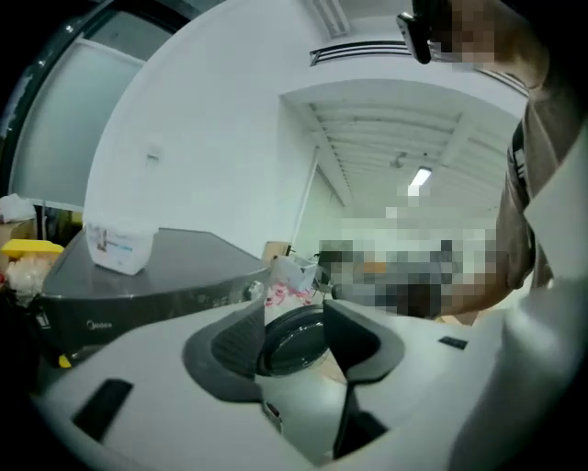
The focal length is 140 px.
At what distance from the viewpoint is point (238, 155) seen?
1069 mm

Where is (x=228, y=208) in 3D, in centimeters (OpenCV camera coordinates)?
(-59.3, -23.1, 115.8)

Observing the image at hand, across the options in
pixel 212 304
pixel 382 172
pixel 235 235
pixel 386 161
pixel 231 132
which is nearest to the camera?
pixel 212 304

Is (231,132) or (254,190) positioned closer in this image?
(231,132)

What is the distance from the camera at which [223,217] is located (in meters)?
1.147

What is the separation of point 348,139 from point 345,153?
1.463 ft

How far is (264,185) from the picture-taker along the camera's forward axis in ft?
4.705

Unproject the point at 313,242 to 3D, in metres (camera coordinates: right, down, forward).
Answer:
(0.476, 0.205, 3.399)

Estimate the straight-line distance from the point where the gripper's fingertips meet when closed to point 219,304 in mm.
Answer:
281

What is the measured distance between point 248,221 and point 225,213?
287mm

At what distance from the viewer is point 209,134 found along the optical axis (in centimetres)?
80.9

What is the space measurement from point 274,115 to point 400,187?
3116mm

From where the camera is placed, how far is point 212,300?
10.62 inches

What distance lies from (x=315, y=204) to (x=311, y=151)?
3.752 feet

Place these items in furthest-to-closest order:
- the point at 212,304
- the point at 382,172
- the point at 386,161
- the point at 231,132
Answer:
the point at 382,172, the point at 386,161, the point at 231,132, the point at 212,304

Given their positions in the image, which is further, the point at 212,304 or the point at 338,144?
the point at 338,144

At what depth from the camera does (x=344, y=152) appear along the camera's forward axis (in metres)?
2.380

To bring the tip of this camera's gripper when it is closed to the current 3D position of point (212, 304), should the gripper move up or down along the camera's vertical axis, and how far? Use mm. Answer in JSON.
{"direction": "down", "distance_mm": 108}

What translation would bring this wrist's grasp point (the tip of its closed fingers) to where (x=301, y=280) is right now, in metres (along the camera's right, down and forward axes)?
(0.082, 0.517, 1.553)

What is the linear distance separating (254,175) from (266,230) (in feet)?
2.215

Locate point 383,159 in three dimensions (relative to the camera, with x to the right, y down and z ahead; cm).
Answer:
(162.2, -136.1, 208.9)

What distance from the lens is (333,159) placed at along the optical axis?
2.646 m

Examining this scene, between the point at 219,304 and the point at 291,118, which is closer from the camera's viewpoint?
the point at 219,304

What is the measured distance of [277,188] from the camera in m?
1.635

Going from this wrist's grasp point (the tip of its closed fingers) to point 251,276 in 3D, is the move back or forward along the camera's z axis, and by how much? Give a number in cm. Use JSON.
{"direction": "forward", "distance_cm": 28.3}

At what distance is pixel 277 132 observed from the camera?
52.84 inches

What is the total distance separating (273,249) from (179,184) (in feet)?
4.363
